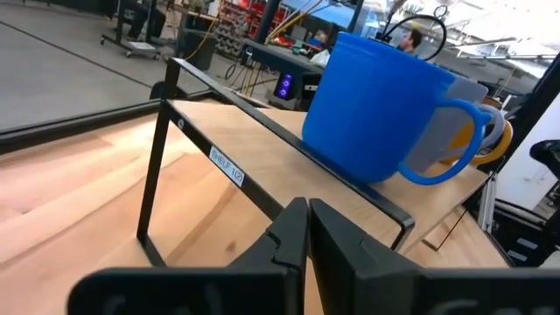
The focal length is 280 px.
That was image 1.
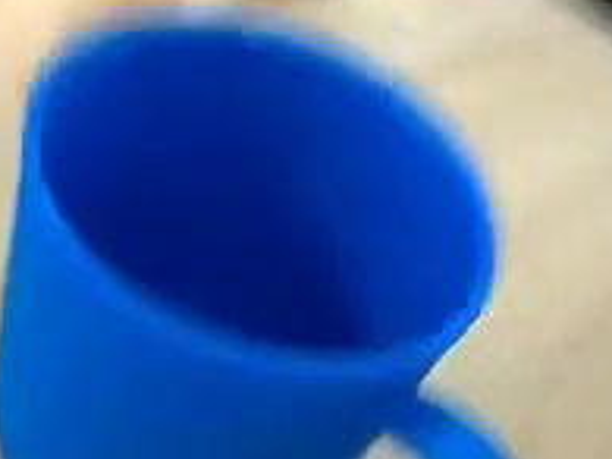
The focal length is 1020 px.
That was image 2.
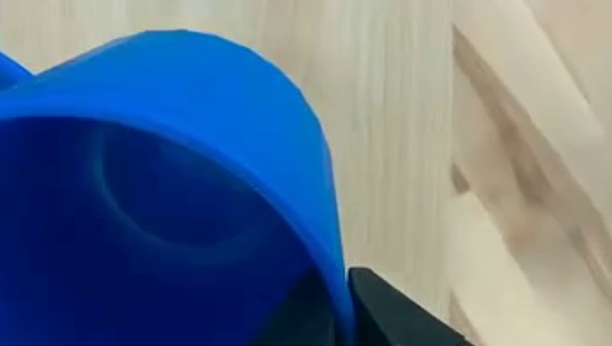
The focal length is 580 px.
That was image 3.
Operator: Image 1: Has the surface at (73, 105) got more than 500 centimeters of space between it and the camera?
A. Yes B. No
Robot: B.
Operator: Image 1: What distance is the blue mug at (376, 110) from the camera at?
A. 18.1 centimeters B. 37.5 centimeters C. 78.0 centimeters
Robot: A.
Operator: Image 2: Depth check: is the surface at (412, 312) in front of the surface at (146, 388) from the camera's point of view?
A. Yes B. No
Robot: B.
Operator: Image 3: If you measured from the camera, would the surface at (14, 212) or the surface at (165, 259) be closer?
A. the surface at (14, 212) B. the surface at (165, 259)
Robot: A.
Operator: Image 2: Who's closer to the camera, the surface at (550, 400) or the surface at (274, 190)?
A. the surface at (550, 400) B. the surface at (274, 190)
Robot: B.
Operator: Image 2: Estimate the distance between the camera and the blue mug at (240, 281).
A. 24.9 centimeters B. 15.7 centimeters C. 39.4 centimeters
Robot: A.
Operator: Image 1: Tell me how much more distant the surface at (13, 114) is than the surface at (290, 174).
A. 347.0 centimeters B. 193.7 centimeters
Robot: B.
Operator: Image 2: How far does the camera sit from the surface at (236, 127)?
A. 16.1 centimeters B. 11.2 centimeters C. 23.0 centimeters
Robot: C.
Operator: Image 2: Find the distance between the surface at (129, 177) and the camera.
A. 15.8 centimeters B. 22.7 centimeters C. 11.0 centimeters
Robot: B.
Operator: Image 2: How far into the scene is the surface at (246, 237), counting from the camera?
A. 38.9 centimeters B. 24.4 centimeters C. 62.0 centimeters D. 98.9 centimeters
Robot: B.
